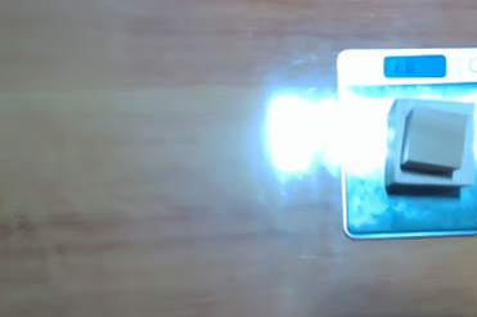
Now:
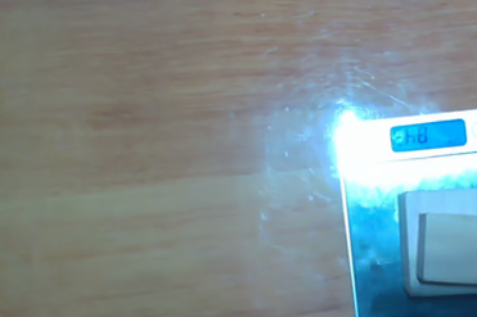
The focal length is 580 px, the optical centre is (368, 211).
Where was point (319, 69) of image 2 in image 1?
[327, 4]
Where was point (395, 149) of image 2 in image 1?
[386, 75]
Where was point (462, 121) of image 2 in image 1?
[443, 57]
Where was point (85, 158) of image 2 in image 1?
[120, 60]
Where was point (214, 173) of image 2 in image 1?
[231, 83]
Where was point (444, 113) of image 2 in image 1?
[429, 49]
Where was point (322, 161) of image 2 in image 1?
[323, 81]
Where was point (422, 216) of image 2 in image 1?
[408, 116]
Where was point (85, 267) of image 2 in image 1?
[113, 153]
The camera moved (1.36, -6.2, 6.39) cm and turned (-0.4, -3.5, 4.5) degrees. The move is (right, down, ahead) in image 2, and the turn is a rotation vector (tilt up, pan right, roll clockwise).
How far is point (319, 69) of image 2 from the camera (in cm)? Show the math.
Same point in image 1: (327, 4)
Lens distortion: small
Corrected for the turn = (327, 4) rotated by (0.4, 3.5, -4.5) degrees = (346, 3)
Parallax in y = 3 - 69 = -66 px
Pixels from centre = 3 - 211 = -208 px
Depth = (focal length * move down - pixels from centre * move ahead) / parallax = (580 * (-6.2) - (-208) * 6.39) / (-66) = (-3596 - (-1329.12)) / (-66) = -2266.88 / (-66) = 34.3 cm
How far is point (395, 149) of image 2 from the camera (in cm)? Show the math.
Same point in image 1: (386, 75)
Lens distortion: small
Corrected for the turn = (386, 75) rotated by (0.4, 3.5, -4.5) degrees = (411, 68)
Parallax in y = 68 - 149 = -81 px
Pixels from centre = 68 - 211 = -143 px
Depth = (focal length * move down - pixels from centre * move ahead) / parallax = (580 * (-6.2) - (-143) * 6.39) / (-81) = (-3596 - (-913.77)) / (-81) = -2682.23 / (-81) = 33.1 cm
